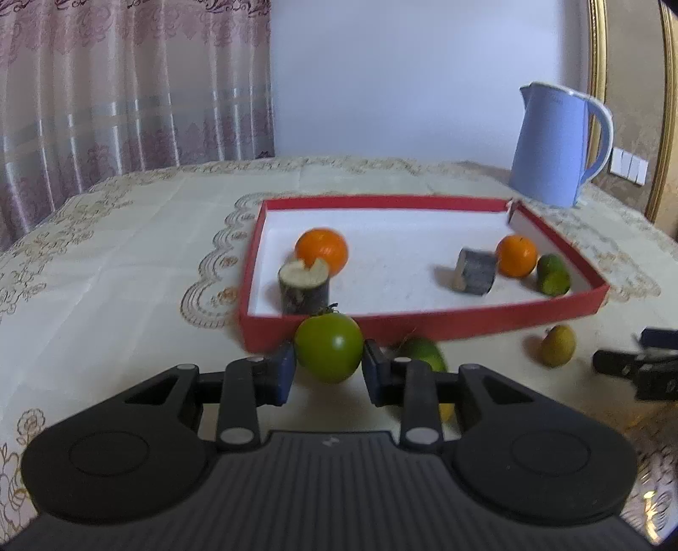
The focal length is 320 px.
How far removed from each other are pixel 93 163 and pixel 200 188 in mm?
470

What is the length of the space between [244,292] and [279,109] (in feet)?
3.936

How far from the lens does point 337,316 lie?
14.4cm

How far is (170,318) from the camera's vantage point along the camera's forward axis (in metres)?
0.214

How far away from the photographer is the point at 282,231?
325 mm

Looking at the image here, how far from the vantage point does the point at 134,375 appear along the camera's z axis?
0.544 feet

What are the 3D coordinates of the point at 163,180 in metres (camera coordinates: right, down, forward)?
(-0.307, -0.161, 0.504)

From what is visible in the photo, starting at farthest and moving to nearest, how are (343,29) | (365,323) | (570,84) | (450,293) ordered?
(343,29) → (570,84) → (450,293) → (365,323)

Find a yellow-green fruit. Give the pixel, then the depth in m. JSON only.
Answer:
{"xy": [558, 346], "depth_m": 0.168}

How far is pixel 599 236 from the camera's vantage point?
1.213ft

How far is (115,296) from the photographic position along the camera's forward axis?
0.758 feet

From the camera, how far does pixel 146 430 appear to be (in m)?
0.055

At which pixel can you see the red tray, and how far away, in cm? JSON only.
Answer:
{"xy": [445, 327], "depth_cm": 19.0}

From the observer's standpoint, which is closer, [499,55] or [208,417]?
[208,417]

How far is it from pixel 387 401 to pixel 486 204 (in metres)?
0.326

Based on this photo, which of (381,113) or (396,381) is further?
(381,113)

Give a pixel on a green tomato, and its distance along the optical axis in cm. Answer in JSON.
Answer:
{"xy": [329, 347], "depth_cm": 13.4}

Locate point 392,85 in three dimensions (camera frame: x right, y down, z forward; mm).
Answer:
(216, -659, 985)

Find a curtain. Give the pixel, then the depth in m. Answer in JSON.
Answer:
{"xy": [126, 85], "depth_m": 0.627}

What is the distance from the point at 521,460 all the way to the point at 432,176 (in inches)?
22.00

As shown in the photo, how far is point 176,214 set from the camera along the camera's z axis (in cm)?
37.6
